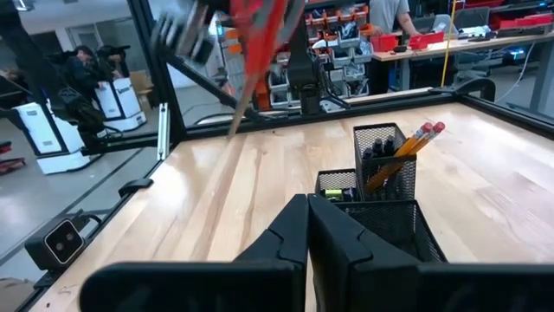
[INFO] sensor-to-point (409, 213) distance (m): 0.28
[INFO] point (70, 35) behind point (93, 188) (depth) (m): 1.42
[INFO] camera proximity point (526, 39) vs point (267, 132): point (267, 132)
